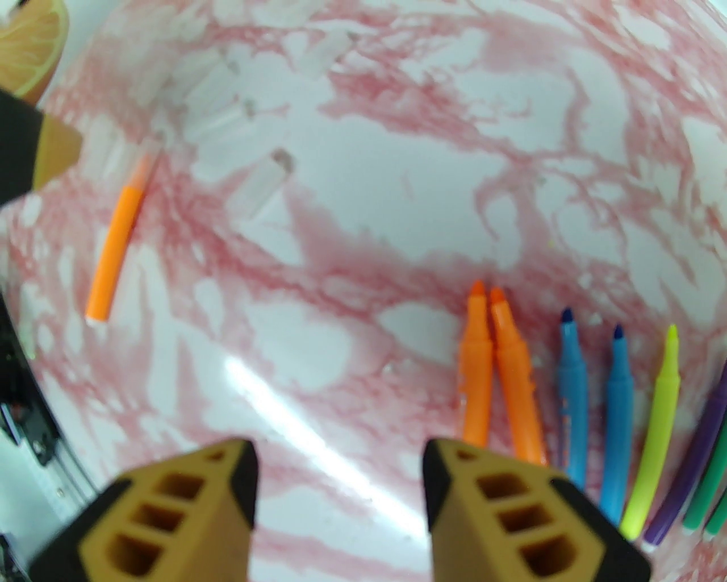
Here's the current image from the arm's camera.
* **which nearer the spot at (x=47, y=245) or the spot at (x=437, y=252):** the spot at (x=437, y=252)
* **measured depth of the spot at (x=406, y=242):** 17.7 cm
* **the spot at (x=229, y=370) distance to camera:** 19.4 cm
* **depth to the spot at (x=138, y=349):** 21.3 cm
